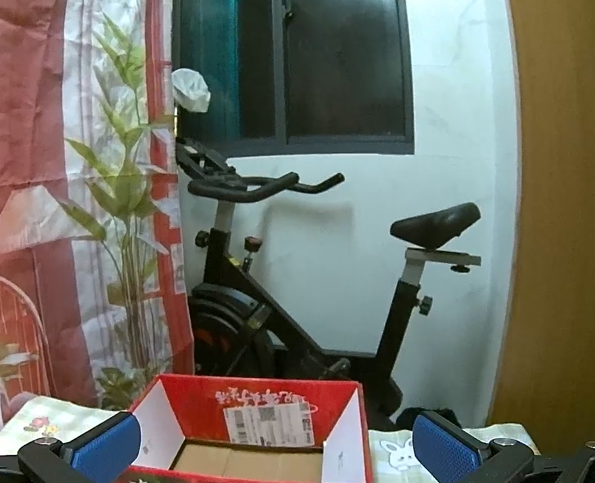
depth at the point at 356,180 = 1.4 m.
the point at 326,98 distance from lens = 1.5 m.
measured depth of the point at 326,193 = 1.4 m.
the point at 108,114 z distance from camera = 0.9 m.
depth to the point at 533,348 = 0.7 m.
